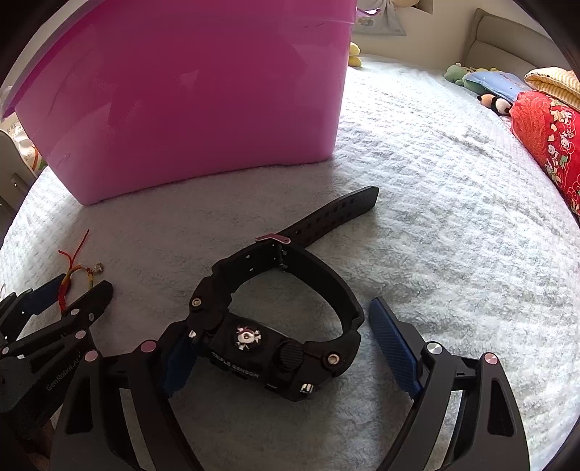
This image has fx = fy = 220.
The distance between the lens and the surface at (338, 263) is one hundred twenty-one millimetres.
The image puts the surface at (338, 411) at a depth of seventy-eight millimetres.
Along the camera's viewing axis, the surface at (355, 243) is one hundred twenty-eight millimetres out.
Of the surface at (230, 203) and the surface at (325, 336), the shallower in depth is the surface at (325, 336).
The surface at (164, 84) sits ninety-seven millimetres from the camera.
